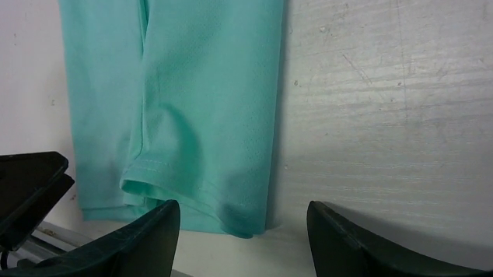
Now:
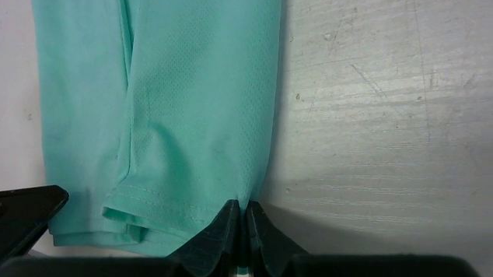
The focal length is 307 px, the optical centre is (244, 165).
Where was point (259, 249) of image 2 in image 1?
on the gripper
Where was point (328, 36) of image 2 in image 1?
[323, 28]
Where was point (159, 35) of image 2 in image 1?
[174, 27]
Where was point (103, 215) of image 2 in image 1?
[122, 188]
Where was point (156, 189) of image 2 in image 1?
[171, 165]
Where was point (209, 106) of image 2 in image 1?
[218, 92]
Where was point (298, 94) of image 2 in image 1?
[296, 80]
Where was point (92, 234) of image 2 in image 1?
[115, 208]
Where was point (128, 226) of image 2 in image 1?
[145, 198]
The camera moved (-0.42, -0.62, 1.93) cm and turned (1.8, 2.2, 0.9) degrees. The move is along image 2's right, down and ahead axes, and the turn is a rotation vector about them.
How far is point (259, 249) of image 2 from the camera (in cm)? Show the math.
Same point in image 1: it moves with the camera, so can't triangulate
Estimated depth ≈ 8.6 cm
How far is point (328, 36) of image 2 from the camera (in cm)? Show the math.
Same point in image 1: (323, 28)
Lens distortion: small
Corrected for the turn = (323, 28) rotated by (-1.8, -2.2, -0.9) degrees = (308, 39)
Shift in x = 308 − 328 = -20 px
Pixels from centre = 308 − 244 = 64 px
Depth = (focal length × move right − pixels from centre × move ahead) / shift = (307 × (-0.42) − 64 × 1.93) / (-20) = (-128.94 − 123.52) / (-20) = -252.46 / (-20) = 12.6 cm
